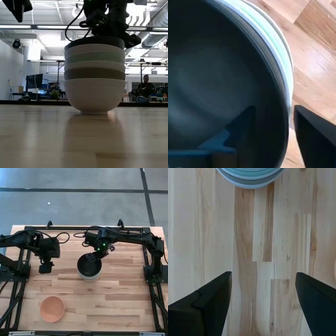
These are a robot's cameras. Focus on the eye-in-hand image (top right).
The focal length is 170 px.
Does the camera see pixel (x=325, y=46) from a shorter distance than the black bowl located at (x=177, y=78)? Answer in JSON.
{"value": false}
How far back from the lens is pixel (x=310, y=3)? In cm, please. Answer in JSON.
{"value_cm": 21.2}
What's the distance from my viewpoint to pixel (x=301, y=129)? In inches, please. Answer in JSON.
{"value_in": 3.5}
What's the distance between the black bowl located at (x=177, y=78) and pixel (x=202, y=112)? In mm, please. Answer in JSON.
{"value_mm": 37}
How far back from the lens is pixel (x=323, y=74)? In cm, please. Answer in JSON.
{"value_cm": 24.2}
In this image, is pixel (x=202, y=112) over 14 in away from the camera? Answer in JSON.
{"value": false}
